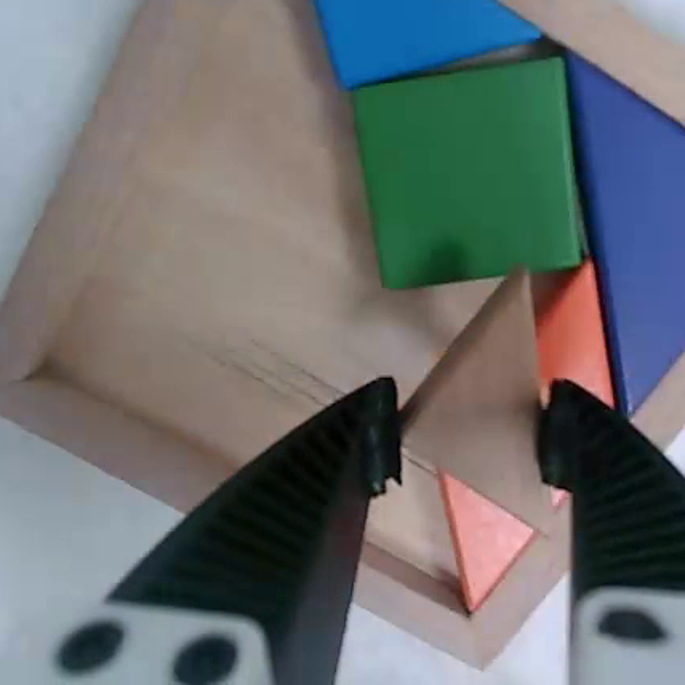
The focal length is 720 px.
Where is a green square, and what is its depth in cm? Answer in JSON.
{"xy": [464, 149], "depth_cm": 11.5}
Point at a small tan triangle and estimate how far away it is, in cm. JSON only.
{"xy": [471, 413], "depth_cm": 11.1}
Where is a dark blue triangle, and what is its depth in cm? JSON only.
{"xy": [680, 220], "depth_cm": 12.0}
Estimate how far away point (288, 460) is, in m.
0.10
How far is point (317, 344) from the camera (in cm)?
13.4
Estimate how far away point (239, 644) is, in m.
0.07
